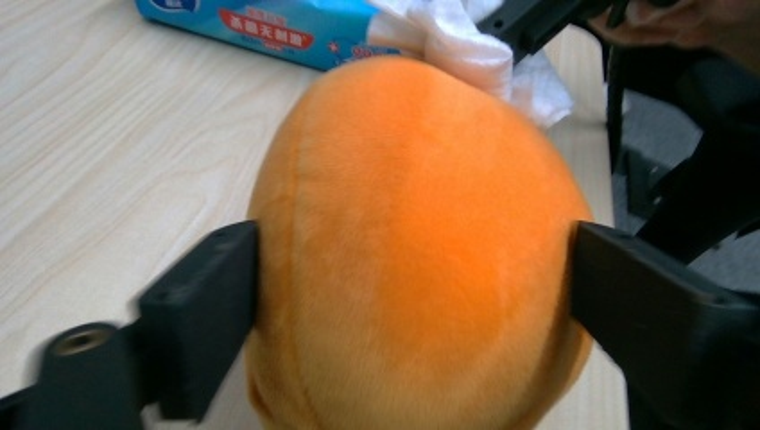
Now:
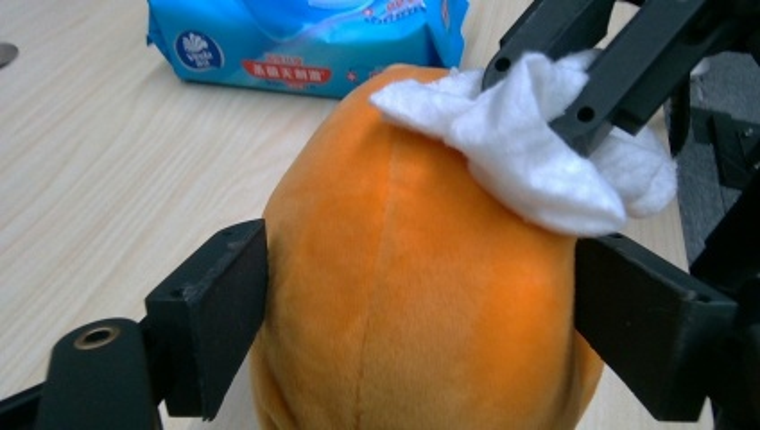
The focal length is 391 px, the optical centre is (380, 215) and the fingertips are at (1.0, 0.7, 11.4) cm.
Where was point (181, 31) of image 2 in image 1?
out of view
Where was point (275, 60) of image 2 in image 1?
[256, 14]
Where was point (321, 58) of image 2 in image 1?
[306, 21]
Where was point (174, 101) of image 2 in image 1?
[134, 38]
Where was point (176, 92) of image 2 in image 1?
[137, 29]
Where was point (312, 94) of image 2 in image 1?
[289, 59]
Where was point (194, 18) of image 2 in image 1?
out of view
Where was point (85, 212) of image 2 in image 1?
[16, 141]
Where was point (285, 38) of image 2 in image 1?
out of view
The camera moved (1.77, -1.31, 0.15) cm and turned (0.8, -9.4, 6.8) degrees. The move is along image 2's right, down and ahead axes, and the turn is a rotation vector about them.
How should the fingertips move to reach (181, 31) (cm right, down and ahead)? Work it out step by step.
In image 1: out of view, so can't triangulate
Estimated depth: about 25.2 cm
Right of the camera: about -12.9 cm
Down from the camera: about -12.0 cm
Offset = (right, down, depth) - fingertips = (-12.9, -12.0, 25.2) - (1.0, 0.7, 11.4) = (-13.9, -12.7, 13.8) cm
Is that point where the fingertips would close? no
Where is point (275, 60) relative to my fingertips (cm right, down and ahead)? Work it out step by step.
In image 1: (256, 14)
Lens distortion: small
With the camera's turn undone = (256, 14) rotated by (-0.8, 9.4, -6.8) degrees = (303, 41)
Shift in x = 303 - 275 = 28 px
Pixels from centre = 303 - 380 = -77 px
Depth = (focal length * move right - pixels from centre * move ahead) / shift = (391 * 1.77 - (-77) * 0.15) / 28 = (692.07 - (-11.55)) / 28 = 703.62 / 28 = 25.1 cm
Right of the camera: about -6.8 cm
Down from the camera: about -10.1 cm
Offset = (right, down, depth) - fingertips = (-6.8, -10.1, 25.1) - (1.0, 0.7, 11.4) = (-7.8, -10.8, 13.7) cm
Is that point where the fingertips would close? no
